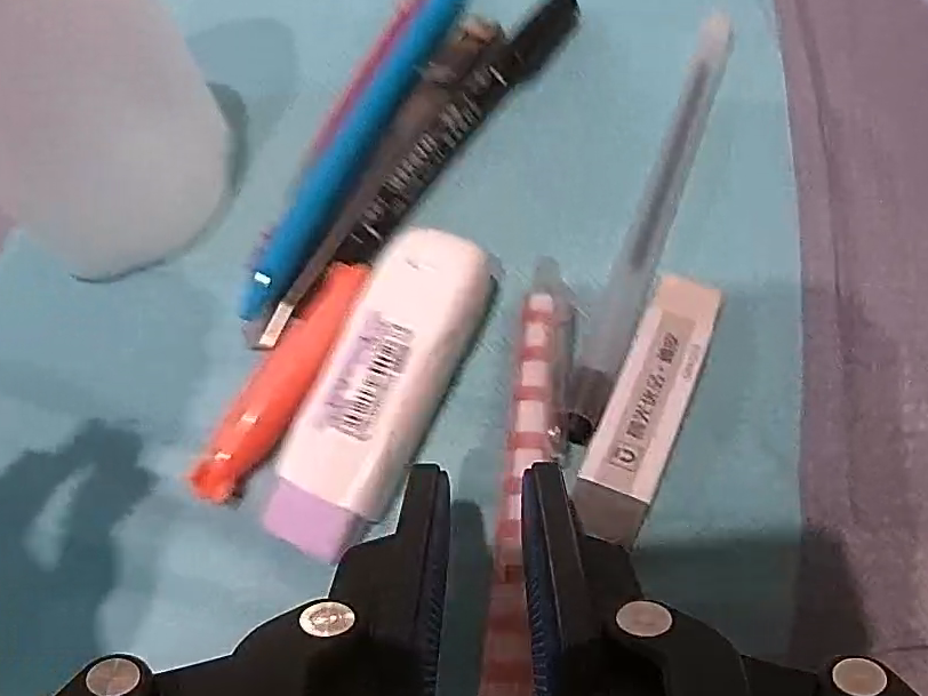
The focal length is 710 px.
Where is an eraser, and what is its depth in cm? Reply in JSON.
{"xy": [650, 402], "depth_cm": 14.4}
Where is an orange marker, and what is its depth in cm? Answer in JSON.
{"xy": [268, 402], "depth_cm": 15.4}
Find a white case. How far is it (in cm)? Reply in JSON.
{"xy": [388, 380], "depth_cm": 14.5}
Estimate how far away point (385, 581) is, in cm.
8.8
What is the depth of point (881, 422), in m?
0.14
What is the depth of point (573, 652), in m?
0.07
